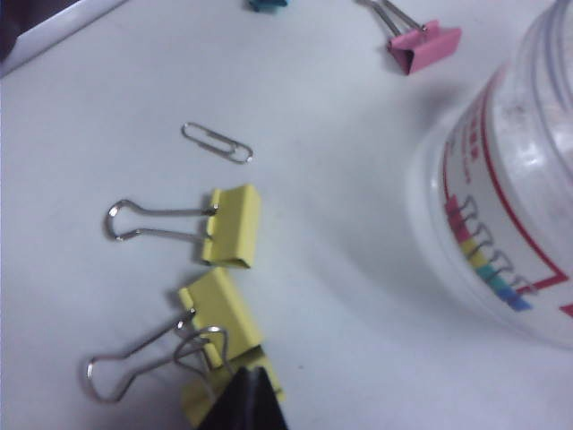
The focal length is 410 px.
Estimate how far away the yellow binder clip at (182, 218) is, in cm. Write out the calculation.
Real size ~ 5.0 cm
Opposite edges: (109, 210), (257, 227)
Apparent size = sqrt((257 - 109)**2 + (227 - 210)**2) = 149 px
Depth = focal length * real size / apparent size = 410 * 5.0 / 149 = 13.8 cm
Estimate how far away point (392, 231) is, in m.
0.14
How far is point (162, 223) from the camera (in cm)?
13.7
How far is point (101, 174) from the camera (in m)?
0.14
